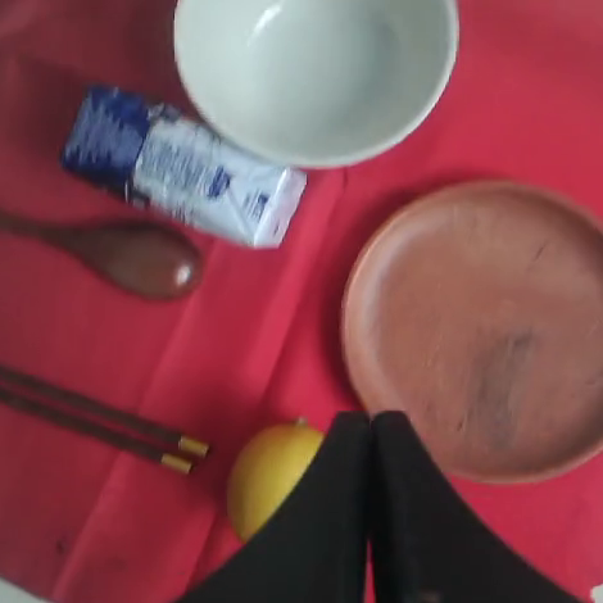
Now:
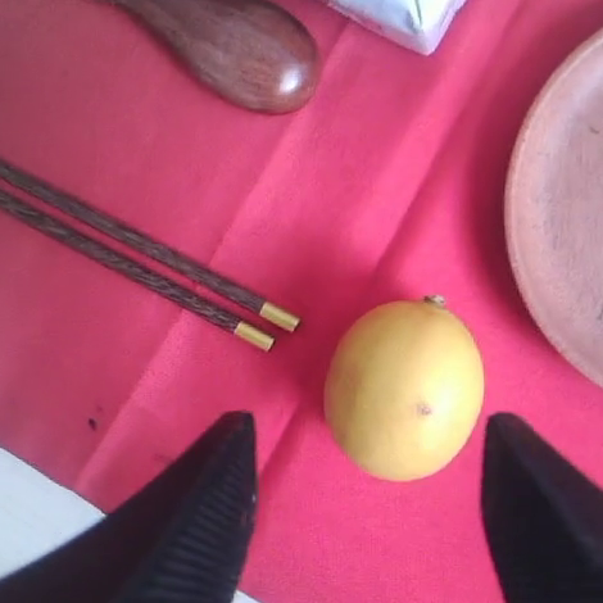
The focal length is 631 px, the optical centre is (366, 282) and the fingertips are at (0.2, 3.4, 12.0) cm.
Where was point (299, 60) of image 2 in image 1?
[186, 262]
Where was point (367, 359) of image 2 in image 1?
[249, 476]
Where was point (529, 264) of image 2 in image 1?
[367, 386]
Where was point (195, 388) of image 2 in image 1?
[136, 509]
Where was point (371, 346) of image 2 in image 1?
[249, 465]
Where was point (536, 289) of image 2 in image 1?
[376, 403]
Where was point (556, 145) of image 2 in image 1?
[372, 298]
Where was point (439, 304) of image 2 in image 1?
[301, 425]
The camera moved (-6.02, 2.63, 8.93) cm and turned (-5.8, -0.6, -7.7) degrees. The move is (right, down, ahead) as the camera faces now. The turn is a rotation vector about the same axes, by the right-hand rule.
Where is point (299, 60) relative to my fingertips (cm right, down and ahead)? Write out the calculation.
Match in image 1: (186, 262)
Lens distortion: small
Corrected for the turn = (186, 262) rotated by (5.8, 0.6, 7.7) degrees = (200, 174)
Shift in y = 174 - 60 = 114 px
Pixels from centre = 174 - 282 = -108 px
Depth = (focal length * move down - pixels from centre * move ahead) / shift = (631 * 2.63 - (-108) * 8.93) / 114 = (1659.53 - (-964.44)) / 114 = 2623.97 / 114 = 23.0 cm
Right of the camera = (x - centre x) * depth / focal length = (299 - 366) * 23.0 / 631 = -2.4 cm
Down from the camera = (y - centre y) * depth / focal length = (60 - 282) * 23.0 / 631 = -8.1 cm
From the fingertips = (right, down, depth) - fingertips = (-2.4, -8.1, 23.0) - (0.2, 3.4, 12.0) = (-2.6, -11.5, 11.0) cm
Between the fingers? no
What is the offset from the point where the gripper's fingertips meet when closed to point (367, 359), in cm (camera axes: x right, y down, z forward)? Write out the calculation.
Match in image 1: (249, 476)
Lens distortion: small
Corrected for the turn = (249, 476) rotated by (5.8, 0.6, 7.7) degrees = (238, 391)
Shift in x = 238 - 367 = -129 px
Pixels from centre = 238 - 366 = -128 px
Depth = (focal length * move right - pixels from centre * move ahead) / shift = (631 * (-6.02) - (-128) * 8.93) / (-129) = (-3798.62 - (-1143.04)) / (-129) = -2655.58 / (-129) = 20.6 cm
Right of the camera = (x - centre x) * depth / focal length = (367 - 366) * 20.6 / 631 = 0.0 cm
Down from the camera = (y - centre y) * depth / focal length = (359 - 282) * 20.6 / 631 = 2.5 cm
From the fingertips = (right, down, depth) - fingertips = (0.0, 2.5, 20.6) - (0.2, 3.4, 12.0) = (-0.2, -0.9, 8.6) cm
Between the fingers? no
